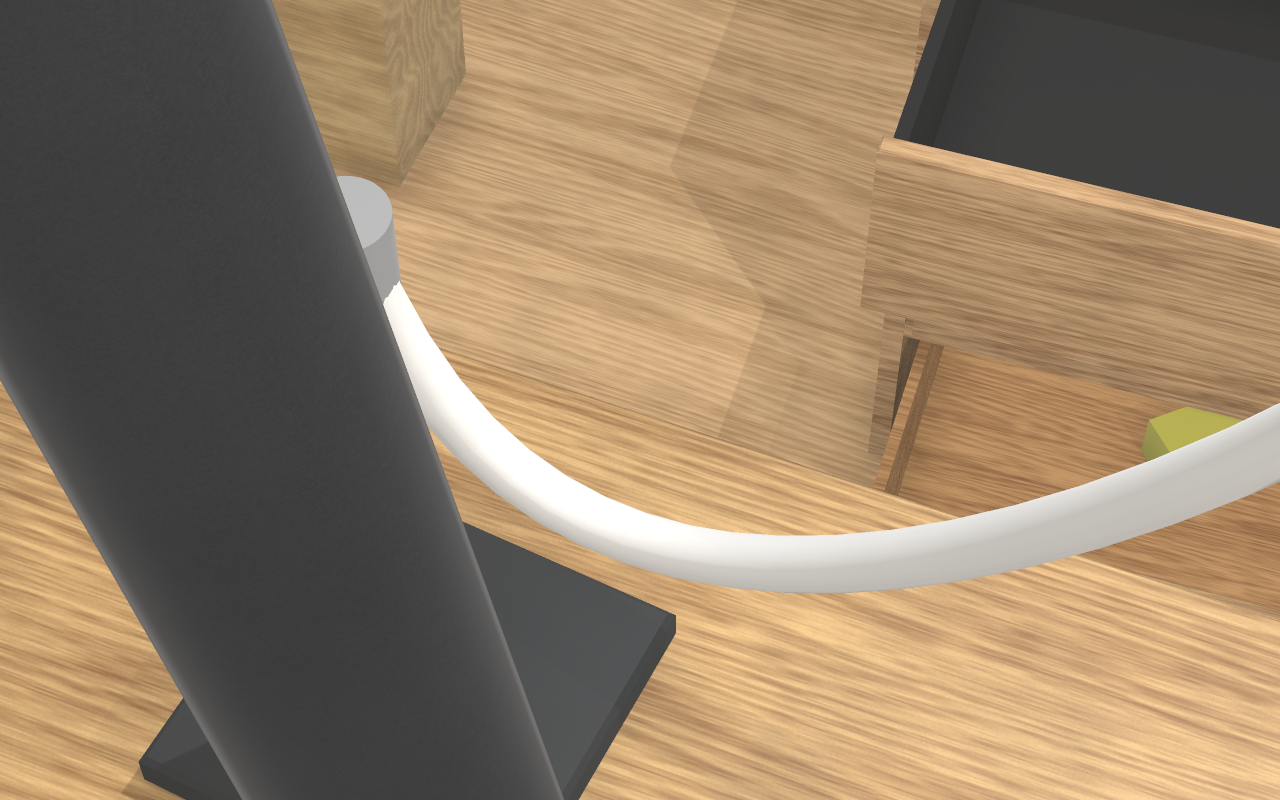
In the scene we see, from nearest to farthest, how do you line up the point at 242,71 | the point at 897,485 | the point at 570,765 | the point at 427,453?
the point at 242,71, the point at 427,453, the point at 570,765, the point at 897,485

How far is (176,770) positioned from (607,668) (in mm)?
130

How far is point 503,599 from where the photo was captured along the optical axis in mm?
804

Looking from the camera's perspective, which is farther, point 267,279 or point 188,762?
point 188,762

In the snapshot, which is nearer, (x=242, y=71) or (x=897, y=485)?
(x=242, y=71)

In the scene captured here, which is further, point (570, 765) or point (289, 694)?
point (570, 765)

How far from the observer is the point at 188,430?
0.284 metres

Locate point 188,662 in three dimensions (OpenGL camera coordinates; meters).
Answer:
(-0.056, -0.033, -0.330)

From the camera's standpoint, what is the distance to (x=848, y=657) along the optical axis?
80.9cm

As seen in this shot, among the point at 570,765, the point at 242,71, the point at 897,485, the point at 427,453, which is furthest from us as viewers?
the point at 897,485

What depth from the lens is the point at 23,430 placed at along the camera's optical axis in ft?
2.820

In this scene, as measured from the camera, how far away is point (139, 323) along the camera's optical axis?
10.59 inches

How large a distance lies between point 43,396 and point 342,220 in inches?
1.47

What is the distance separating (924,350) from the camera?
1845mm

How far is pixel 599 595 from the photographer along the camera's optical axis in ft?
2.641

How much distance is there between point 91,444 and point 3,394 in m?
0.598

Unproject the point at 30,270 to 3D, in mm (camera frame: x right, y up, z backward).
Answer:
(-61, 13, -262)

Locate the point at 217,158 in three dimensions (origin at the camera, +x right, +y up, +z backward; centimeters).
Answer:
(-4.2, 2.4, -26.0)

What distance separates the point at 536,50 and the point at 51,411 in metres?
1.912

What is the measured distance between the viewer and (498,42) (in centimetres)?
218.1

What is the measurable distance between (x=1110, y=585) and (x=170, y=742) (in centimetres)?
29.2

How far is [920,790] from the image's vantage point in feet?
2.569

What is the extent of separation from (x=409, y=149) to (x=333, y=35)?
14.2 centimetres
